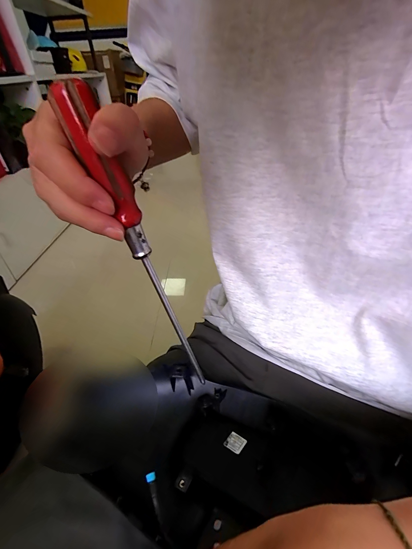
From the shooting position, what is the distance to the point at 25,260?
4.475 feet

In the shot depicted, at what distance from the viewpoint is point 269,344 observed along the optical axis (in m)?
0.236

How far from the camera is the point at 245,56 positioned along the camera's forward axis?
0.179m

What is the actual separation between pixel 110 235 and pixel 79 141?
0.056 meters

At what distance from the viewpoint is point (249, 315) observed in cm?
24.7

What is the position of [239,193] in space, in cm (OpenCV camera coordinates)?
(2.7, -6.6, 21.8)

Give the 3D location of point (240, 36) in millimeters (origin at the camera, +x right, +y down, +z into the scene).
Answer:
(23, -155, 175)

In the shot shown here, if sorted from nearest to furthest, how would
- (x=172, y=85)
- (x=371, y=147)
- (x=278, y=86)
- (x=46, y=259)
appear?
(x=371, y=147), (x=278, y=86), (x=172, y=85), (x=46, y=259)

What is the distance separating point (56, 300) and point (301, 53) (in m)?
1.669

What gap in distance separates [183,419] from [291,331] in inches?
6.20

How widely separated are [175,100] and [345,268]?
0.263 metres

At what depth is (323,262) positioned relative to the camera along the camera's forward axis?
0.682ft

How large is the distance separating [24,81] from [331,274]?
1.864m

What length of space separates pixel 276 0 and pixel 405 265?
0.174 m

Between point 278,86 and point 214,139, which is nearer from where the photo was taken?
point 278,86

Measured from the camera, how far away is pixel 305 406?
0.277m

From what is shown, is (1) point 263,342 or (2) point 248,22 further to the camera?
(1) point 263,342

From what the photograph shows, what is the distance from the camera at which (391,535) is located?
0.126 metres

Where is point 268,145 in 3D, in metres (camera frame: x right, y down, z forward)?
(0.046, -0.095, 0.197)

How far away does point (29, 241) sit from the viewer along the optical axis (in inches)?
55.30

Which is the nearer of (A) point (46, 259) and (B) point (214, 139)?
(B) point (214, 139)

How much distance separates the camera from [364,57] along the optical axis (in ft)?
0.437

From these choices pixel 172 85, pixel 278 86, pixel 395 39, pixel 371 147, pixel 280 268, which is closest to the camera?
pixel 395 39
